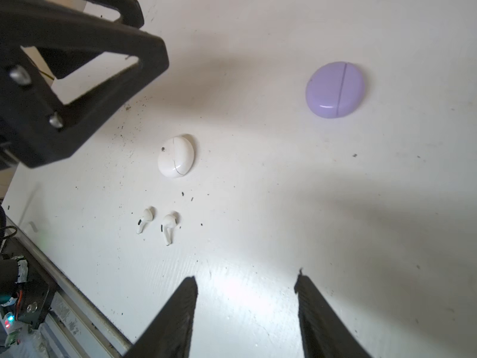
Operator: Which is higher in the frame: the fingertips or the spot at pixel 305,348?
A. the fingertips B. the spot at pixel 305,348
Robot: A. the fingertips
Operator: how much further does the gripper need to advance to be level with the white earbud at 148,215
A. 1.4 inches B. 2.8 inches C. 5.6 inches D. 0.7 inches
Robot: C. 5.6 inches
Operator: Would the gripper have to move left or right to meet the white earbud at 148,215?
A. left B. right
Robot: A. left
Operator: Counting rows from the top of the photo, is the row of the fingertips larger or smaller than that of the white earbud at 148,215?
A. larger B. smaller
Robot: A. larger
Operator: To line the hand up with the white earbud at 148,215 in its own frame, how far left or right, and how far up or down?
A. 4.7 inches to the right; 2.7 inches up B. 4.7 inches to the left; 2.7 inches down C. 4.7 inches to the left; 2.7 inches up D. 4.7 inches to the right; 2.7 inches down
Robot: B. 4.7 inches to the left; 2.7 inches down
